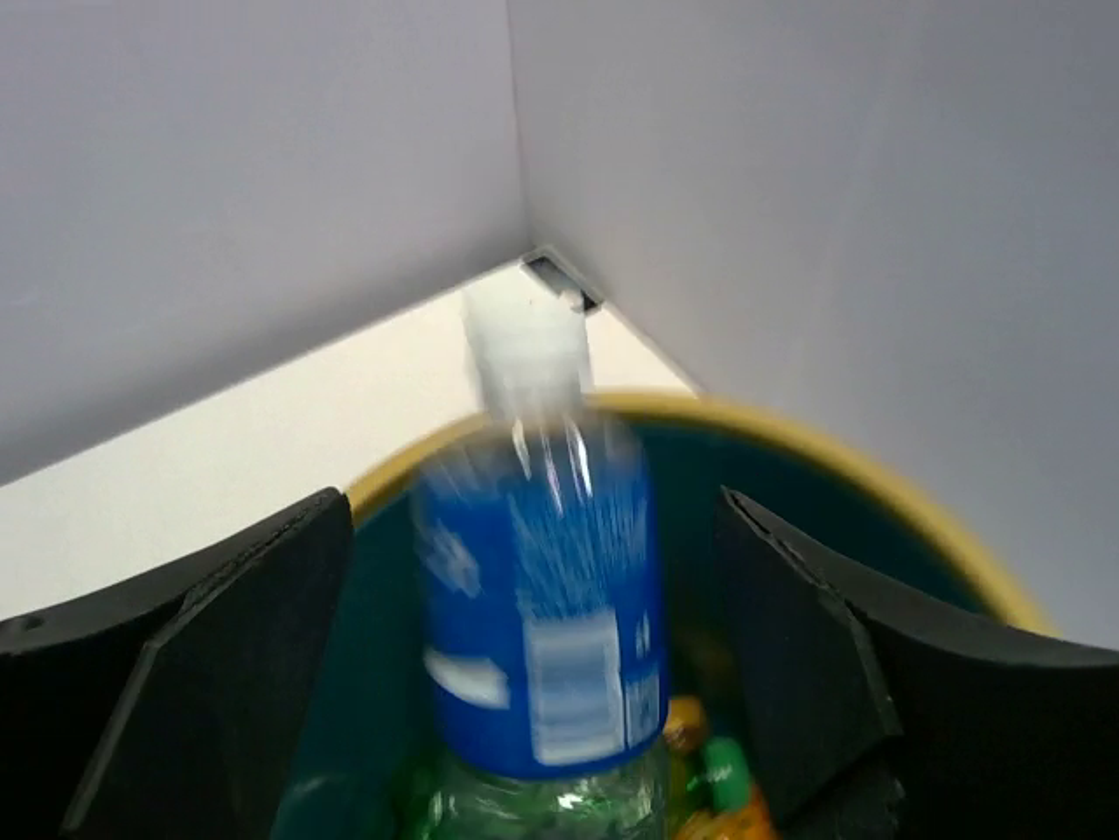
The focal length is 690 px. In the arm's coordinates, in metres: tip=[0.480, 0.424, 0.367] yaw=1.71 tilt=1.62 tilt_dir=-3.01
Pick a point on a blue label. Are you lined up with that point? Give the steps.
Blue label: pixel (542, 569)
Going straight down, the gripper lands at: (536, 561)
Error right in the image ~ 0.002 m
Error up in the image ~ 0.000 m
Image right, in the arm's axes = (cos(yaw), sin(yaw)) = (cos(1.71), sin(1.71)) = (-0.139, 0.990)
Image up, in the arm's axes = (-sin(yaw), cos(yaw)) = (-0.990, -0.139)
Move = error right * image right + error up * image up = 0.002 * (-0.139, 0.990) + 0.000 * (-0.990, -0.139) = (0.000, 0.002) m
Goal = tip + move = (0.480, 0.424) + (0.000, 0.002) = (0.480, 0.426) m
Distance to move = sqrt(0.000**2 + 0.002**2) = 0.002 m
Lined up (within 0.02 m)? 0.002 < 0.02, so yes
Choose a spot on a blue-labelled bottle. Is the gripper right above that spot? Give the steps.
Blue-labelled bottle: pixel (556, 762)
Going straight down, the gripper lands at: (536, 561)
Error right in the image ~ 0.004 m
Error up in the image ~ -0.034 m
Image right, in the arm's axes = (cos(yaw), sin(yaw)) = (cos(1.71), sin(1.71)) = (-0.139, 0.990)
Image up, in the arm's axes = (-sin(yaw), cos(yaw)) = (-0.990, -0.139)
Move = error right * image right + error up * image up = 0.004 * (-0.139, 0.990) + (-0.034) * (-0.990, -0.139) = (0.033, 0.009) m
Goal = tip + move = (0.480, 0.424) + (0.033, 0.009) = (0.513, 0.433) m
Distance to move = sqrt(0.033**2 + 0.009**2) = 0.034 m
Lined up (within 0.02 m)? 0.034 >= 0.02, so no
